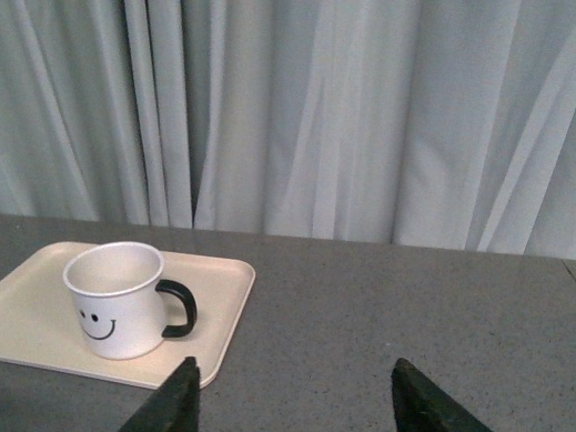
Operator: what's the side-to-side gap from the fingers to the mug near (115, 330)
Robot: Maybe 14.2 centimeters left.
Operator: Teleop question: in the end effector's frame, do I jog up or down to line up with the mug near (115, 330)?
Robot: It's down.
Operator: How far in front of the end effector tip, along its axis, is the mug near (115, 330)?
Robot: About 25.1 centimeters, forward only.
